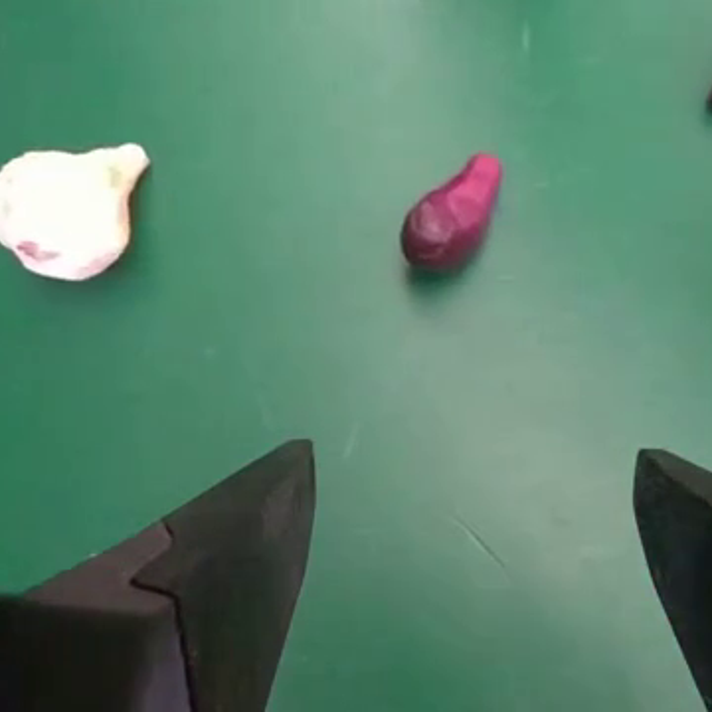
Question: In the image from the wrist camera, what shift lines the gripper up on the garlic bulb?
A: right 13.0 cm, down 2.8 cm
B: left 13.0 cm, up 2.8 cm
C: right 13.0 cm, up 2.8 cm
D: left 13.0 cm, down 2.8 cm
Answer: B

Question: How far must I push the gripper forward so the fingertips line up with the garlic bulb?
A: 20.0 cm
B: 12.0 cm
C: 33.3 cm
D: 7.2 cm
Answer: B

